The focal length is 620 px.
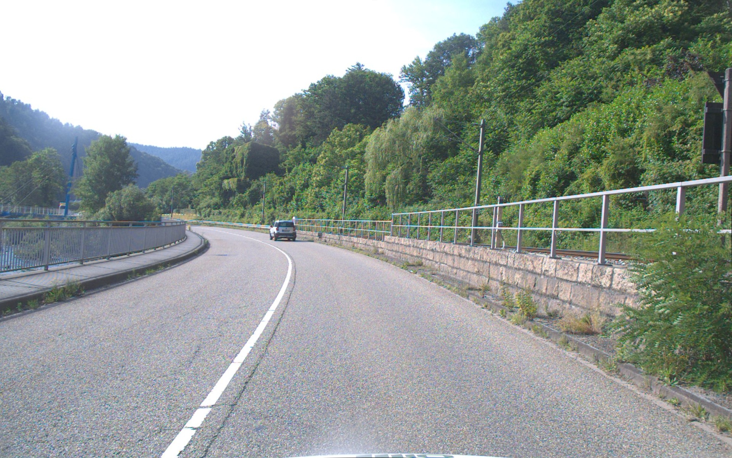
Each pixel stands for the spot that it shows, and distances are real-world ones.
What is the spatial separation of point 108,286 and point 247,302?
4.42m

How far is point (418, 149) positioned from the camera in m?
60.5

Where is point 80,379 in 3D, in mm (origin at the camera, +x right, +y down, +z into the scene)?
(-2805, 1412, 5919)

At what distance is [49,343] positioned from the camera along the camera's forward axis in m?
7.70

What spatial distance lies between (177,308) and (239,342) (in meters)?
3.60

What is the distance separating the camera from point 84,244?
17.7m

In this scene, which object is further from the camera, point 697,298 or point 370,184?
point 370,184

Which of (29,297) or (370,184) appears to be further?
(370,184)

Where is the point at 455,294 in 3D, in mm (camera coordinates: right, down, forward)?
(1882, 1493, 13990)

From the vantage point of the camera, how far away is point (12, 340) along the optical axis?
7.76 metres

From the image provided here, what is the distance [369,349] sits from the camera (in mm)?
7576

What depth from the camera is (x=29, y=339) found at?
7791 millimetres

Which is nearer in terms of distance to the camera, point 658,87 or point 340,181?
point 658,87

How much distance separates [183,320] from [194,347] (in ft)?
7.14

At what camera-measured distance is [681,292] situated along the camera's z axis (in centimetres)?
559

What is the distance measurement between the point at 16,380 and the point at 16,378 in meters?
0.03

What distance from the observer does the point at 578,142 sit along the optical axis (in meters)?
34.1

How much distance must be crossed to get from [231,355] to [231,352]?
2.2 inches

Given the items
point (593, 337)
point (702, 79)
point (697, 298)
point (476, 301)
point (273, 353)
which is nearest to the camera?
point (697, 298)

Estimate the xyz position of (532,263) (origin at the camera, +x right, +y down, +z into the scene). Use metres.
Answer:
(3.06, 0.69, 11.76)

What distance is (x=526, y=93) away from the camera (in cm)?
5269

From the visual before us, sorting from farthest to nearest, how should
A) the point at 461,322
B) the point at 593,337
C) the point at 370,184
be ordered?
the point at 370,184 → the point at 461,322 → the point at 593,337

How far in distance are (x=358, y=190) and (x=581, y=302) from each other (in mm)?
69178
